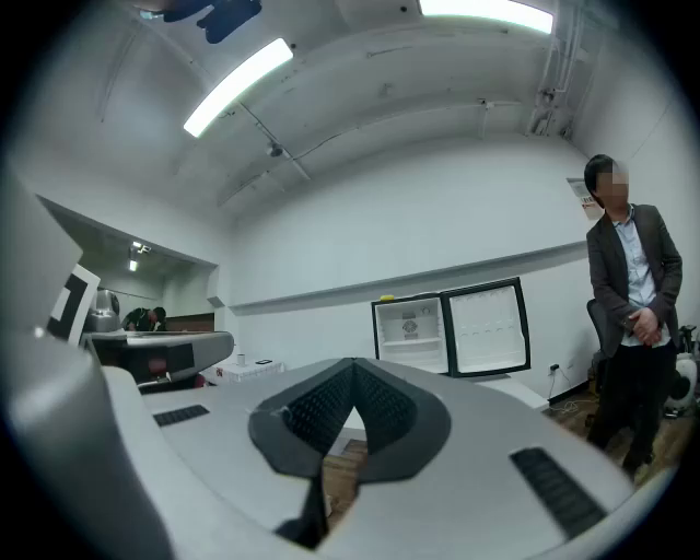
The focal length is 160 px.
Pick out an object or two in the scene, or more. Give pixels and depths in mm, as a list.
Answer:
- fridge (411, 329): 1033 mm

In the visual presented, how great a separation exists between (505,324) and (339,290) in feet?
4.509

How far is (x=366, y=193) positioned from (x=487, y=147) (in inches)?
61.37

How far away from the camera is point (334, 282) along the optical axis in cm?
153.4

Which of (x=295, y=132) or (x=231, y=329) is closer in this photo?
(x=295, y=132)

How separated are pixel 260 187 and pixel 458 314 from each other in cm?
275.9

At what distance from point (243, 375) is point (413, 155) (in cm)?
276.0

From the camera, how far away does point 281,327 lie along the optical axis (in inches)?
71.64

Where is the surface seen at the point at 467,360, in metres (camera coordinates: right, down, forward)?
(0.547, 0.400, 0.660)

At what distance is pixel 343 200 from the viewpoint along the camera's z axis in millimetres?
1729

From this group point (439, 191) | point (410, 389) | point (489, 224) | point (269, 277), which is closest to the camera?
point (410, 389)

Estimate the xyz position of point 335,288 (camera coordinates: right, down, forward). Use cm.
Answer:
(-17.8, 9.8, 153.5)

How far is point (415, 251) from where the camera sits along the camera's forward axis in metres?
1.342

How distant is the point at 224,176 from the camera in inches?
73.23

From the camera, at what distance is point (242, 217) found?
245.7 centimetres

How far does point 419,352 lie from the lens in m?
0.984

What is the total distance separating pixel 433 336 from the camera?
97.8cm

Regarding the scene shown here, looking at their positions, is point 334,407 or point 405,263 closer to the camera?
point 334,407
